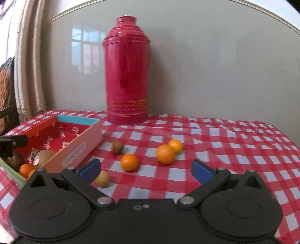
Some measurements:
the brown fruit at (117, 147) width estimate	2.7 cm
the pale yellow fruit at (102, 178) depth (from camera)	20.0 cm
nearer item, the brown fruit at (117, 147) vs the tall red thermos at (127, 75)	The brown fruit
